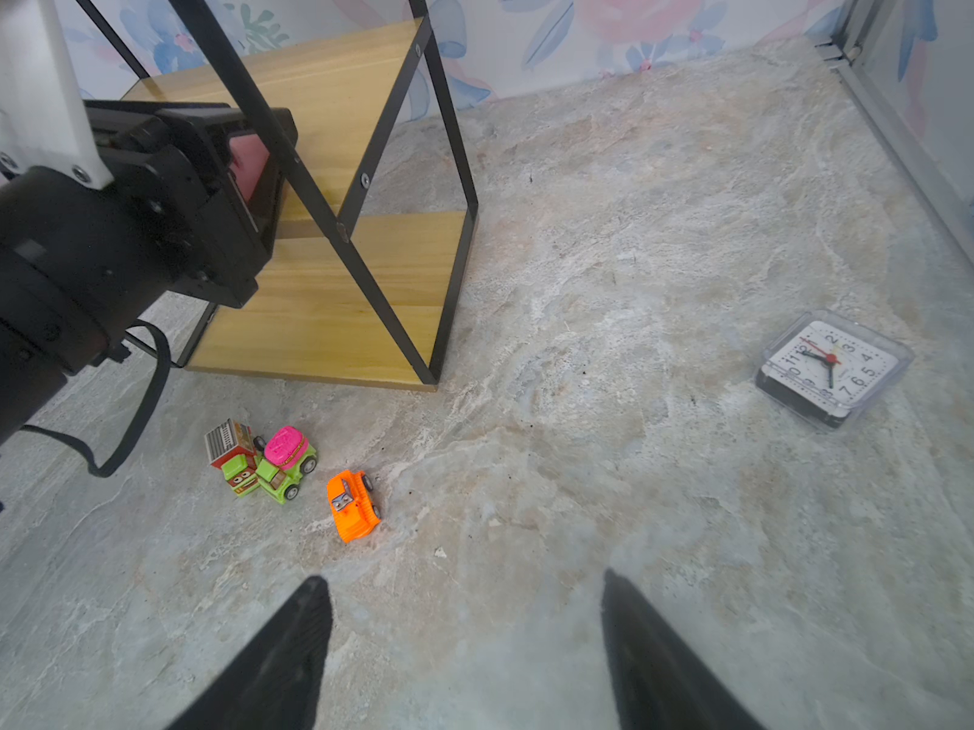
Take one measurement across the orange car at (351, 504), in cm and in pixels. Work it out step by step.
Physical span: about 4.6 cm
Opposite edges: (341, 473), (363, 537)
Span in the image = sqrt((363 - 341)^2 + (537 - 473)^2) = 68 px
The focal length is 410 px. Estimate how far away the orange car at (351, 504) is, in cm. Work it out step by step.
Depth = focal length * physical span / span in the image = 410 * 4.6 / 68 = 27.7 cm
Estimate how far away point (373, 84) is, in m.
0.27
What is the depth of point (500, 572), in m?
0.27
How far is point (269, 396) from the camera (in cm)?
39.5
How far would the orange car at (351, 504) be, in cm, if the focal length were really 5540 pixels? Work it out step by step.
Depth = focal length * physical span / span in the image = 5540 * 4.6 / 68 = 374.8 cm
